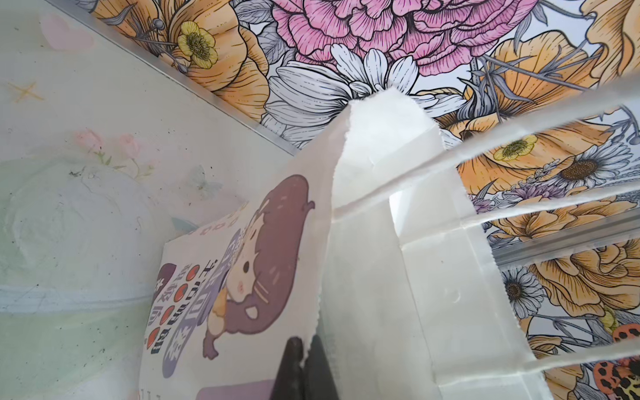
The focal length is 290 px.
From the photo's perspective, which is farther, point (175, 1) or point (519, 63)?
point (519, 63)

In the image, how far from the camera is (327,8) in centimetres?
35.9

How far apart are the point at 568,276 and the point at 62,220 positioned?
3.046ft

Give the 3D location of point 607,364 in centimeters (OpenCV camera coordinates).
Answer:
(55.5, 29.7, 60.8)

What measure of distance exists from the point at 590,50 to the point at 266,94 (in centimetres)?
44.2

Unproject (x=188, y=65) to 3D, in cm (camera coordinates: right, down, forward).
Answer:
(-20.3, -19.3, 43.0)

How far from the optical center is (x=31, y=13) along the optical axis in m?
0.309

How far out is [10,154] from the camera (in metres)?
0.252

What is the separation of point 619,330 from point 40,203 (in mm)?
946

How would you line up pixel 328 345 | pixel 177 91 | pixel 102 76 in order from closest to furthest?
pixel 328 345 → pixel 102 76 → pixel 177 91

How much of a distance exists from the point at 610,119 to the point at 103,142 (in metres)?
0.707

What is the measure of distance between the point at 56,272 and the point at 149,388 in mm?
143

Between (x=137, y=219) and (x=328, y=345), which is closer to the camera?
(x=328, y=345)

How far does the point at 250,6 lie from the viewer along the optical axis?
0.360m

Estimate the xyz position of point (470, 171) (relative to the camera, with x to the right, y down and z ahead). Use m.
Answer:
(0.285, -0.053, 0.572)

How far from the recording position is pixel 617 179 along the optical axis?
0.570m

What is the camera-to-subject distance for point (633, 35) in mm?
374

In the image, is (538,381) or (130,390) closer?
(538,381)

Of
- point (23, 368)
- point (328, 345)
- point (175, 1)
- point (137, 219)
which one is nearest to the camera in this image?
point (328, 345)

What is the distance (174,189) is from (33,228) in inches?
5.09

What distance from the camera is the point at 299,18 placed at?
36.9 cm

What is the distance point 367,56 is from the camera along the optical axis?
1.324 ft

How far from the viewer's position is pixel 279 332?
98 millimetres
